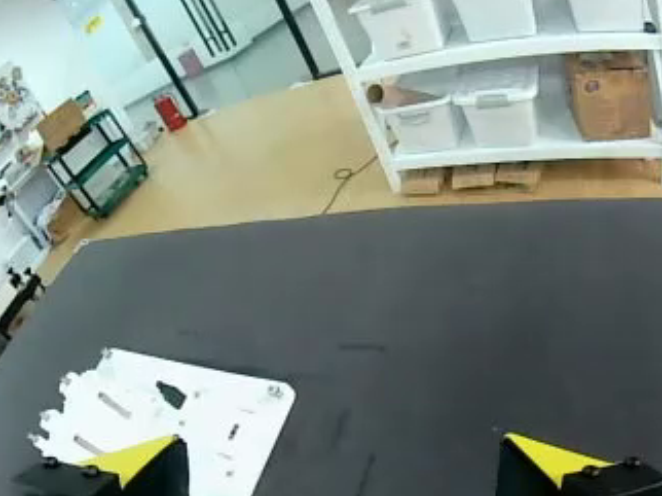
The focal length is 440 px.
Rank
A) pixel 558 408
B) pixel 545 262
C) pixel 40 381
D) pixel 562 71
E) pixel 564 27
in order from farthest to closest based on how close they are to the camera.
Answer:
pixel 562 71, pixel 564 27, pixel 40 381, pixel 545 262, pixel 558 408

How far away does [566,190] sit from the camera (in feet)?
4.388

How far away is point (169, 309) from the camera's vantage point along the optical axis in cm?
52.0

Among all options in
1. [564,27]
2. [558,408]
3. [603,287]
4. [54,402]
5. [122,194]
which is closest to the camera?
[558,408]

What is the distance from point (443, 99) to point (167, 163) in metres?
2.491

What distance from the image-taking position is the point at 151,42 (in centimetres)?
333.7

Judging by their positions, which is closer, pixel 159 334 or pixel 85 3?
pixel 159 334

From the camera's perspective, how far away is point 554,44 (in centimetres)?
110.4

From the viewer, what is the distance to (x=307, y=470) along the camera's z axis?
11.35 inches

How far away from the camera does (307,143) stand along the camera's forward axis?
2375 millimetres

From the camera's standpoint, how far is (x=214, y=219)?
7.049ft

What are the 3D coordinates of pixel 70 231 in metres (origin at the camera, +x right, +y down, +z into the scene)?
(-2.178, -0.187, 3.185)

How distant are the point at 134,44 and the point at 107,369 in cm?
393.6

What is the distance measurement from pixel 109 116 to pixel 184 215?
4.775 ft

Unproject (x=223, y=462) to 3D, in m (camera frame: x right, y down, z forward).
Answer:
(-0.091, 0.171, 0.316)

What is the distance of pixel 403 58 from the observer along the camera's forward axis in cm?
136.1

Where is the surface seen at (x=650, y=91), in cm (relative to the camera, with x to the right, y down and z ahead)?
(101.6, -54.4, 106.8)

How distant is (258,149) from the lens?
2614 mm

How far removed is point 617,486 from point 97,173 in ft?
11.992

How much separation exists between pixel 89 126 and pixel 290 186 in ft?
6.831

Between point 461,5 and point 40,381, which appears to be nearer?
point 40,381

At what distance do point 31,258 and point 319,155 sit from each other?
2920 mm

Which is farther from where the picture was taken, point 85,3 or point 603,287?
point 85,3
